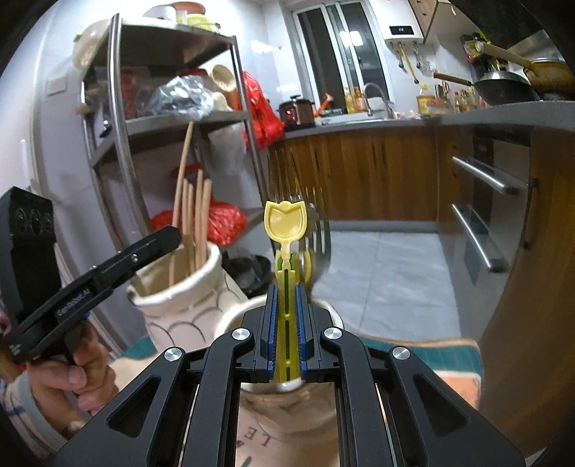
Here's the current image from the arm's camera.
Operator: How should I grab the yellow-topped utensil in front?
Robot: Grip near the top, lift straight up.
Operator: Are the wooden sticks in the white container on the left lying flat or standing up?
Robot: They're standing roughly upright in the container.
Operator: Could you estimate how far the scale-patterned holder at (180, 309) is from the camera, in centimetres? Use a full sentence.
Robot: The distance between the camera and the scale-patterned holder at (180, 309) comes out to 12.3 cm.
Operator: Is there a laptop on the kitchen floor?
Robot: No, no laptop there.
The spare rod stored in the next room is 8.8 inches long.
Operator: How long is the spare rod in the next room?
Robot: 8.8 inches
